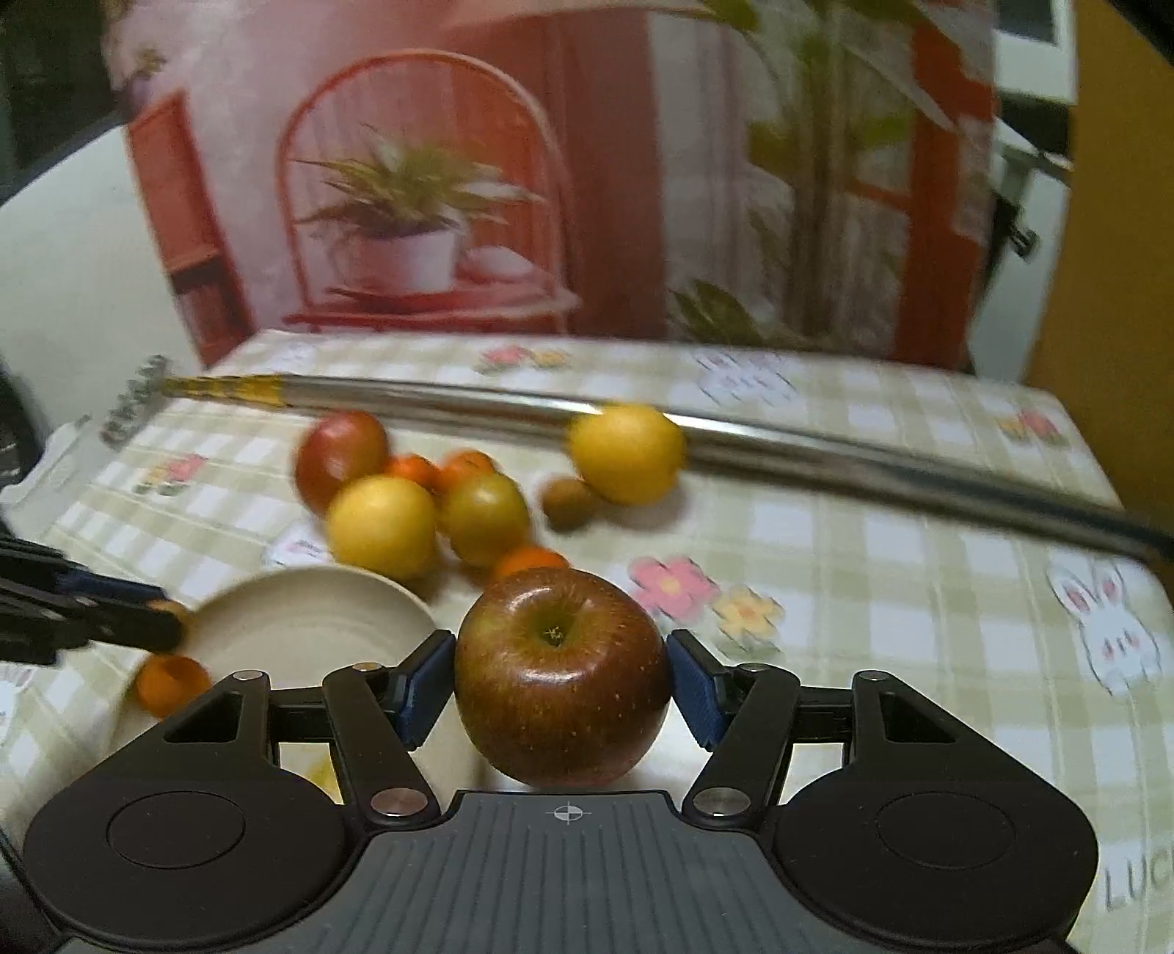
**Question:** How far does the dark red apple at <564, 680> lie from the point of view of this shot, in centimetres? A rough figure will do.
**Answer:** 12 cm.

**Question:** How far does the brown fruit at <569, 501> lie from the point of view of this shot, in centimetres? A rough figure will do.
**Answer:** 29 cm.

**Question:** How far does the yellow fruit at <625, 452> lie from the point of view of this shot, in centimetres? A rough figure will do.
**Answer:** 27 cm.

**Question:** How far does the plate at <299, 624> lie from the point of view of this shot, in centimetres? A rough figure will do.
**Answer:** 25 cm.

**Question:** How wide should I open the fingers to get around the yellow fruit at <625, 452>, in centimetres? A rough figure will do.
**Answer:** 6 cm.

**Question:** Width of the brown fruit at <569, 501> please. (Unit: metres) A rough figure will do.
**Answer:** 0.03 m.

